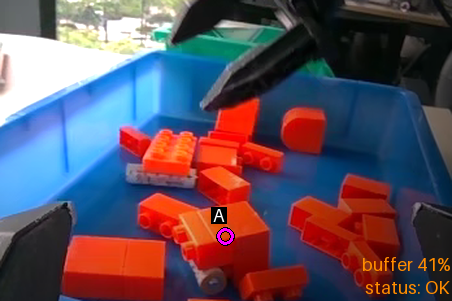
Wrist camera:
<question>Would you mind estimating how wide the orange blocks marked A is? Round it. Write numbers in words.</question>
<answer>Four centimetres.</answer>
